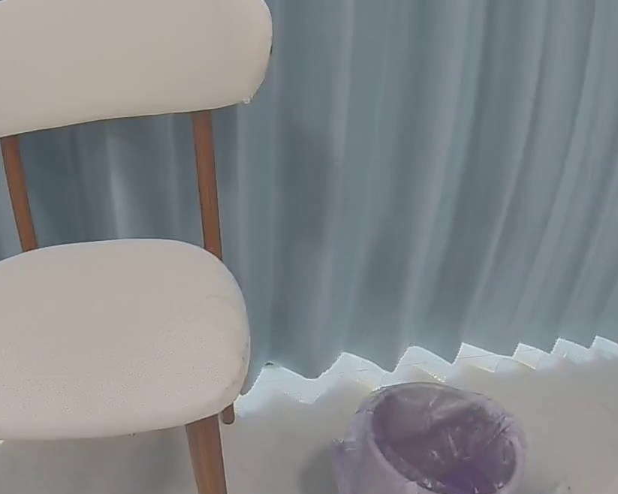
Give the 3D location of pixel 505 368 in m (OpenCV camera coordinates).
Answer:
(0.606, 0.332, 1.092)

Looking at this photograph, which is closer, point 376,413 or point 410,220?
point 376,413

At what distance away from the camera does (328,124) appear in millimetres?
705

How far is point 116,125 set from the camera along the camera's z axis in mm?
603

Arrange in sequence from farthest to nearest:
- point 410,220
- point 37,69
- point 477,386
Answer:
point 477,386
point 410,220
point 37,69

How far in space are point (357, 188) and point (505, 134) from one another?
1.183ft

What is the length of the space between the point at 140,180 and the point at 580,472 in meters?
1.129

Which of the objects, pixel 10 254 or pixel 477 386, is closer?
pixel 10 254

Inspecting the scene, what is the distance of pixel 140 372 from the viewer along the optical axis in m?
0.256

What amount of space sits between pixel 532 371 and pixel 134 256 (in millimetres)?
1168

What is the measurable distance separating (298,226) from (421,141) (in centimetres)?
29.7

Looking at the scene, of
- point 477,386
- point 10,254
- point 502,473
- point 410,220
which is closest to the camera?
point 502,473

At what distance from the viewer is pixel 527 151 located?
2.914ft

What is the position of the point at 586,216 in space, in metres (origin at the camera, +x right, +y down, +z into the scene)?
(0.756, -0.127, 1.001)

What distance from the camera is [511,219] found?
0.964m

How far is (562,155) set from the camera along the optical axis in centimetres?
89.3

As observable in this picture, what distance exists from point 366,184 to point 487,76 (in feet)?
1.182

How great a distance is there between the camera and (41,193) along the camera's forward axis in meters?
0.568

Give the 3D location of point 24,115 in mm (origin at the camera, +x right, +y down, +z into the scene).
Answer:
(-337, -187, 417)

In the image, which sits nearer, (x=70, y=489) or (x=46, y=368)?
(x=46, y=368)

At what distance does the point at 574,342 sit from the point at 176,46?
144.1 centimetres

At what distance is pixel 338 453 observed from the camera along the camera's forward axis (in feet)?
1.739

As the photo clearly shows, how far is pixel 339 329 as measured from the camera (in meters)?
0.937
